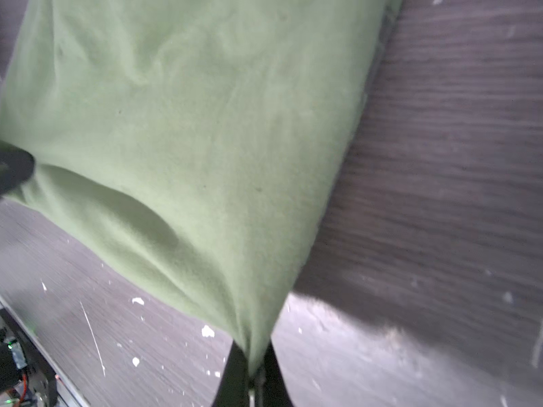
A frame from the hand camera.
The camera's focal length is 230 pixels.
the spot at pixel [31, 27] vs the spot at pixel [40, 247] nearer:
the spot at pixel [31, 27]
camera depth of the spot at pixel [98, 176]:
0.13 m
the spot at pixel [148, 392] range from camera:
0.20 m
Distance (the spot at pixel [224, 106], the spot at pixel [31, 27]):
0.19 m
